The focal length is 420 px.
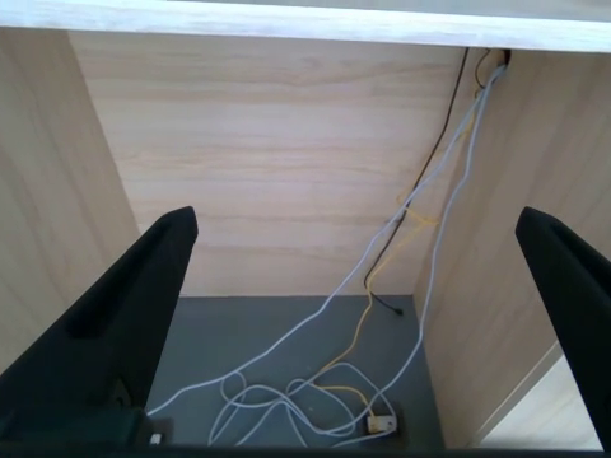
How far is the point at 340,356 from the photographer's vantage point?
1.221m

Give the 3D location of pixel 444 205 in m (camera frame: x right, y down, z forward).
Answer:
(0.361, -0.058, 1.084)

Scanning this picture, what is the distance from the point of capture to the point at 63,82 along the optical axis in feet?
2.604

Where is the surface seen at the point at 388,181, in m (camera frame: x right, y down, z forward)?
(0.208, -0.114, 1.045)

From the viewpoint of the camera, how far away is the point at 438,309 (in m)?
1.129

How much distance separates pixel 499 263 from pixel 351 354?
1.840ft

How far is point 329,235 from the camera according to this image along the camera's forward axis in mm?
1175

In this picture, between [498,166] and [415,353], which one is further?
[415,353]

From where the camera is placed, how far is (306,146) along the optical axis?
97.6cm

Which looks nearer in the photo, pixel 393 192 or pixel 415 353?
pixel 393 192

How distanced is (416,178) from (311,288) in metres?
0.495

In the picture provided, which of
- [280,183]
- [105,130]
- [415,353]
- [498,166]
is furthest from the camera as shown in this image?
[415,353]

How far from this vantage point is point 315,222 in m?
1.134

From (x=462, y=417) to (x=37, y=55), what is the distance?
3.619 ft

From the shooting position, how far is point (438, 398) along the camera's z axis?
44.43 inches

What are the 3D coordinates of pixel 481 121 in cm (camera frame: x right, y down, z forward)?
(37.3, -22.5, 88.5)

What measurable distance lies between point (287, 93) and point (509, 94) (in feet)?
1.414

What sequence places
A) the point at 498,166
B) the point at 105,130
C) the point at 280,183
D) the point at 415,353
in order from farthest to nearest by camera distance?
the point at 415,353
the point at 280,183
the point at 105,130
the point at 498,166

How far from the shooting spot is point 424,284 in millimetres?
1236

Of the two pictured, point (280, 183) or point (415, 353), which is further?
point (415, 353)

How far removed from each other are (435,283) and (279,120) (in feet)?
1.980

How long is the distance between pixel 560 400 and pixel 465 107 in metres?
0.594

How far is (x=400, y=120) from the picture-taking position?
36.56 inches
